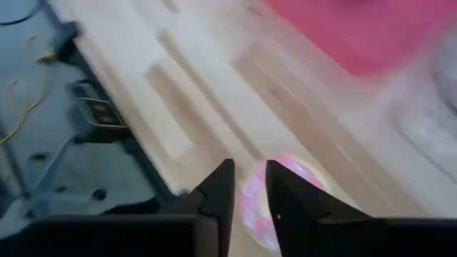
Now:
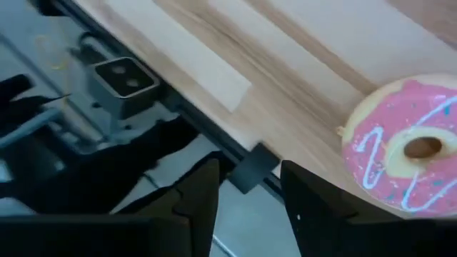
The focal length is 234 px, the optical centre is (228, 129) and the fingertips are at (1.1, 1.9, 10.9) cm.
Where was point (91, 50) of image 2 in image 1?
[82, 90]
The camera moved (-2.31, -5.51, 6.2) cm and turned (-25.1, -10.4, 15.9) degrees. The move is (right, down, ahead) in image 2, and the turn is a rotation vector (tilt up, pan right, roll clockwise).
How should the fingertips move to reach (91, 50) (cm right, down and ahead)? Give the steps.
Match in image 1: (82, 90)
Lens distortion: small
Without the rotation = (82, 90) rotated by (25.1, 10.4, -15.9) degrees = (101, 22)
Shift in y = 22 - 50 = -28 px
Pixels from centre = 22 - 129 = -107 px
Depth = (focal length × move down - pixels from centre × move ahead) / shift = (234 × (-5.51) - (-107) × 6.2) / (-28) = (-1289.34 - (-663.4)) / (-28) = -625.94 / (-28) = 22.4 cm
Right of the camera ≈ -13.3 cm
Down from the camera ≈ -7.7 cm
Offset = (right, down, depth) - fingertips = (-13.3, -7.7, 22.4) - (1.1, 1.9, 10.9) = (-14.4, -9.6, 11.5) cm
Would the fingertips close on that exact spot? no
